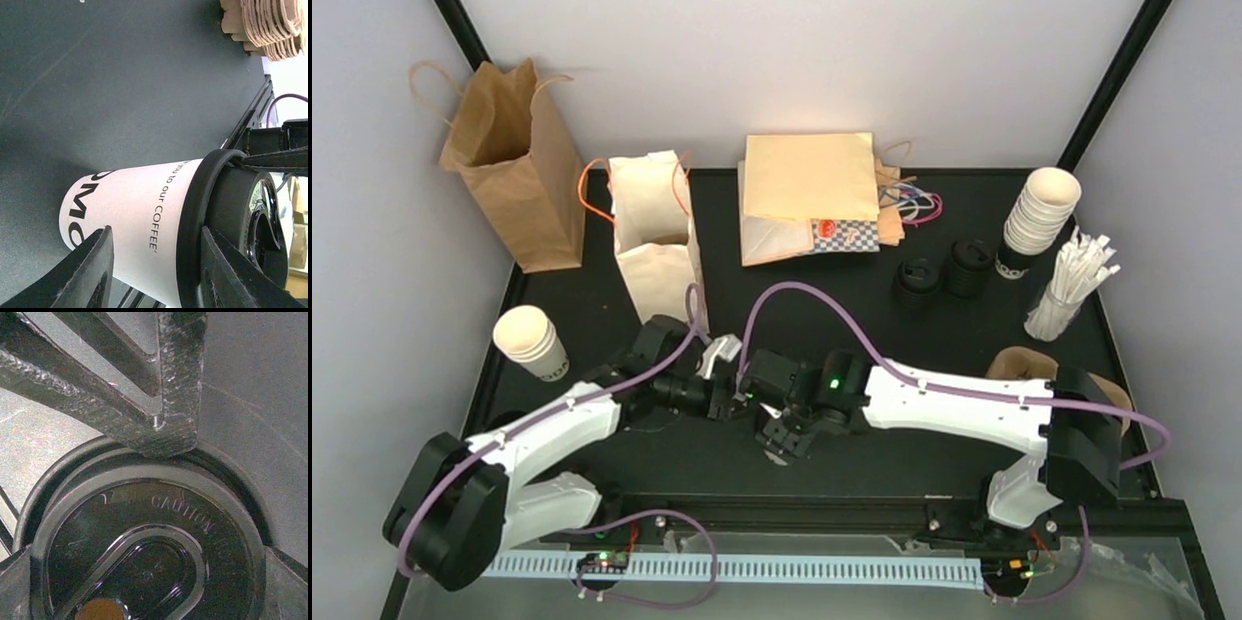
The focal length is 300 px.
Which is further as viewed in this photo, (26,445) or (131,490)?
(26,445)

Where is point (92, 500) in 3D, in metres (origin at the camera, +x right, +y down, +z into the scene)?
(-0.018, 0.010, 0.085)

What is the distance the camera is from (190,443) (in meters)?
0.086

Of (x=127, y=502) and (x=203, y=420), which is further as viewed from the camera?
(x=203, y=420)

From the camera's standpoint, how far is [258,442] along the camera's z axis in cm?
20.9

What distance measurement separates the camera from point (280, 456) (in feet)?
0.693

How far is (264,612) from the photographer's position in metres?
0.098

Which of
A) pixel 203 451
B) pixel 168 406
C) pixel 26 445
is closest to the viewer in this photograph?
pixel 168 406

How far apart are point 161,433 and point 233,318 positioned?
15.6 cm

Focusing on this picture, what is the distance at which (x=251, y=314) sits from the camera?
0.653 feet

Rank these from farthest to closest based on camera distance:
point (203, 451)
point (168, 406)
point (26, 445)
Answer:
1. point (26, 445)
2. point (203, 451)
3. point (168, 406)

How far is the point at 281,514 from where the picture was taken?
21.6 cm

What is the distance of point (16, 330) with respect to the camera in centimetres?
6.1

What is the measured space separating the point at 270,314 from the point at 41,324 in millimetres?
153

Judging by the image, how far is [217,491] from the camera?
85 millimetres

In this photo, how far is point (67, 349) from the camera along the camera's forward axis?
0.638ft

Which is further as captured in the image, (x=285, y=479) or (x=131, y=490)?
(x=285, y=479)

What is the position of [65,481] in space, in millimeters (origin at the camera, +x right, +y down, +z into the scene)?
(-29, 5, 96)

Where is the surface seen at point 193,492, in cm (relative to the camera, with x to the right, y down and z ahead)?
(1.1, 0.8, 8.5)

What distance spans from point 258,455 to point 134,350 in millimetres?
133

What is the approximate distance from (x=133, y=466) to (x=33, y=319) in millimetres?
164

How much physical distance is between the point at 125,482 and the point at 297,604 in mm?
54

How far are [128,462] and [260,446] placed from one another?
14.9cm
